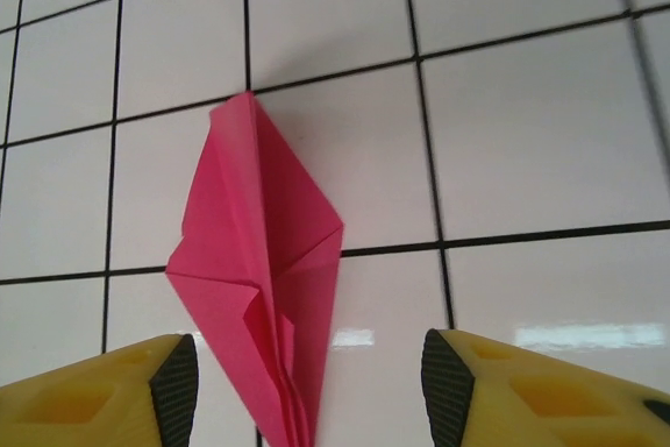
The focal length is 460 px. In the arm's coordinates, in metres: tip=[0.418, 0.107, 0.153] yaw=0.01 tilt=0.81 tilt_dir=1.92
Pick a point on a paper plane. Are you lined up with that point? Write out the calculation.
Paper plane: at (259, 288)
Spot straight below the gripper: (404, 335)
Gap right in the picture ≈ -0.068 m
Gap up in the picture ≈ 0.024 m
Picture right, in the arm's axes = (cos(yaw), sin(yaw)) = (cos(0.01), sin(0.01)) = (1.000, 0.010)
Picture up, in the arm's axes = (-sin(yaw), cos(yaw)) = (-0.010, 1.000)
Move = gap right * picture right + gap up * picture up = -0.068 * (1.000, 0.010) + 0.024 * (-0.010, 1.000) = (-0.068, 0.023) m
Goal = tip + move = (0.418, 0.107) + (-0.068, 0.023) = (0.350, 0.130) m
Distance to move = sqrt((-0.068)^2 + 0.023^2) = 0.072 m
Lined up (within 0.02 m)? 0.072 >= 0.02, so no
